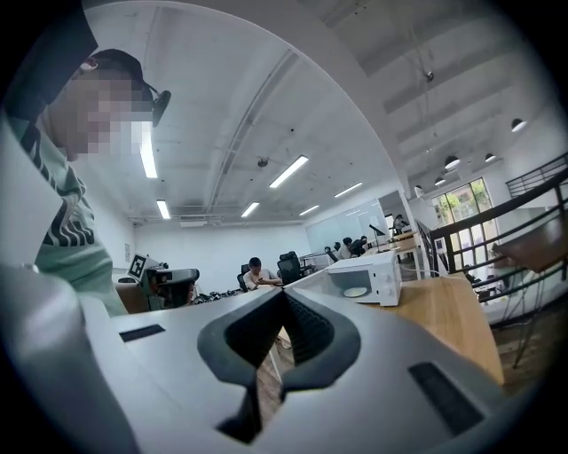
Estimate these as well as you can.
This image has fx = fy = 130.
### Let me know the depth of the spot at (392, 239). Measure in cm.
207.1 cm

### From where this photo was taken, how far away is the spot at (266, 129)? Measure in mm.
2464 mm

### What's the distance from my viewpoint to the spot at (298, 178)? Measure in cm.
479.2 cm

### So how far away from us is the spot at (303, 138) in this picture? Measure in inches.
115.8 in

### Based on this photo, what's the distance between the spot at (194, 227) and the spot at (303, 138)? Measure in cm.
501.7 cm

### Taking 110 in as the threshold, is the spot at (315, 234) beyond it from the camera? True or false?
true

